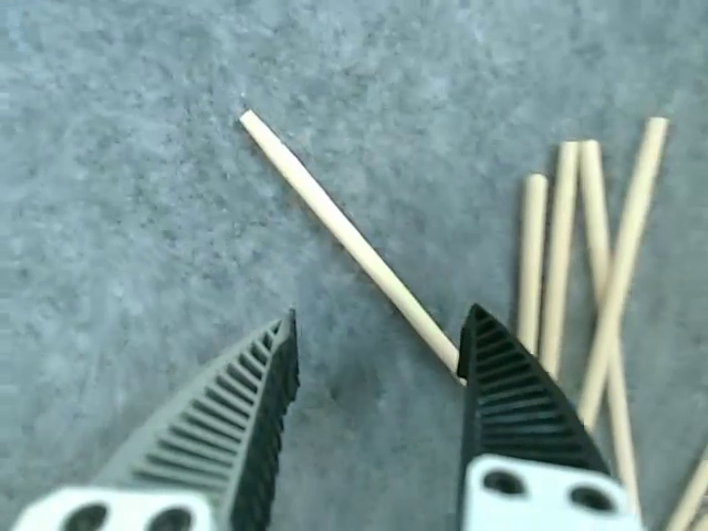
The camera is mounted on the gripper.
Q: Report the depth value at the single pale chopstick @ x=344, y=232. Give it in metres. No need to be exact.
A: About 0.14 m.
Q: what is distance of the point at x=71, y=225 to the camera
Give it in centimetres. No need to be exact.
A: The camera is 13 cm from the point at x=71, y=225.
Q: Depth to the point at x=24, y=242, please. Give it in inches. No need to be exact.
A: That's 5 in.
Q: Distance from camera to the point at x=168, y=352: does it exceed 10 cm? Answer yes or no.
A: yes
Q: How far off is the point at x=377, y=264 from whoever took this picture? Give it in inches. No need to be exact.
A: Close to 6 in.
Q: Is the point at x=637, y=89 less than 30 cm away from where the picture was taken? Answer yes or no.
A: yes
